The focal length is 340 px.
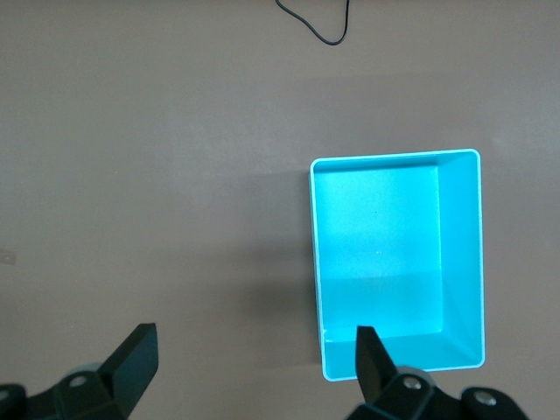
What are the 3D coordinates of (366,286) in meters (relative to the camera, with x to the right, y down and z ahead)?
(0.145, 0.130, 0.583)

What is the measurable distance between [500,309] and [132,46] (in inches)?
30.43

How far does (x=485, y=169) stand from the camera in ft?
1.909

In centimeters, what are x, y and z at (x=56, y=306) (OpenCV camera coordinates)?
(-38.1, 16.1, 56.6)

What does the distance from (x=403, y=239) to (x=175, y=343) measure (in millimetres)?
430

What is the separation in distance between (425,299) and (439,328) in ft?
0.188

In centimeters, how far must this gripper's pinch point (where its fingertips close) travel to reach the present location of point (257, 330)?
44.3

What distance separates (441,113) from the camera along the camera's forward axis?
57.4 cm

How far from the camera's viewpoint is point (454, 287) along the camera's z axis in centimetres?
55.1

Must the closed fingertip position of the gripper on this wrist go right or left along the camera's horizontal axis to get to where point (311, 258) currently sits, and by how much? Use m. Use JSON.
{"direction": "right", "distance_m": 0.062}

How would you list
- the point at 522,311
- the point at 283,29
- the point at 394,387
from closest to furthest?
1. the point at 394,387
2. the point at 283,29
3. the point at 522,311

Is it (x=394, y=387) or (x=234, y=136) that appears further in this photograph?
(x=234, y=136)

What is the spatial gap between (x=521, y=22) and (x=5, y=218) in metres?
0.925

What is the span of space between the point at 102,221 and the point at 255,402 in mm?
406

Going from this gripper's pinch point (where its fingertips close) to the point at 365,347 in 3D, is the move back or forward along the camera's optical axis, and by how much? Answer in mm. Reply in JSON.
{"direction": "back", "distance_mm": 35}

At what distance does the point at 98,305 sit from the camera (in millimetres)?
568

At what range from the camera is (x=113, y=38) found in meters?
0.546

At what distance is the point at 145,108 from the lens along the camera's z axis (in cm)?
55.4

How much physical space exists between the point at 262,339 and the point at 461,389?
371mm

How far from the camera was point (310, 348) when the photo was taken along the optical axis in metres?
0.586

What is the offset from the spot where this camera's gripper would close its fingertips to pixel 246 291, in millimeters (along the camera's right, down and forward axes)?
(-50, 77, 413)

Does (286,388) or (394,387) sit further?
(286,388)

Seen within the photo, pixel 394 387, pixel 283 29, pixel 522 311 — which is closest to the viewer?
pixel 394 387

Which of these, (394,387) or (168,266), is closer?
(394,387)

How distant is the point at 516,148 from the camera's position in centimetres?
58.2

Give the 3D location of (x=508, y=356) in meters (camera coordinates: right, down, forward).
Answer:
(0.407, 0.261, 0.602)

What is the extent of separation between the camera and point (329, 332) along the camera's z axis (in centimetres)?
58.4
